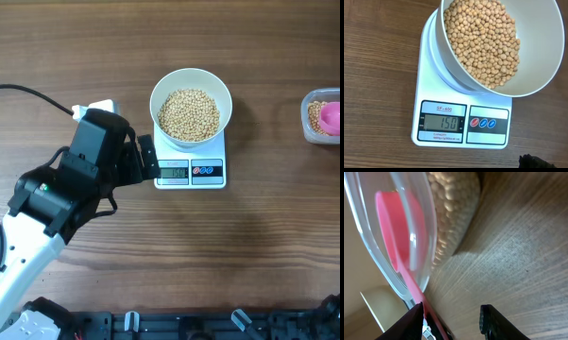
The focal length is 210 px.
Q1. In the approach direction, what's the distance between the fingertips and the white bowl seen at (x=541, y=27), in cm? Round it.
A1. 22 centimetres

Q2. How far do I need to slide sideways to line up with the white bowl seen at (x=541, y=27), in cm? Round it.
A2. right: 15 centimetres

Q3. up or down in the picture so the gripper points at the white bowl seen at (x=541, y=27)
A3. up

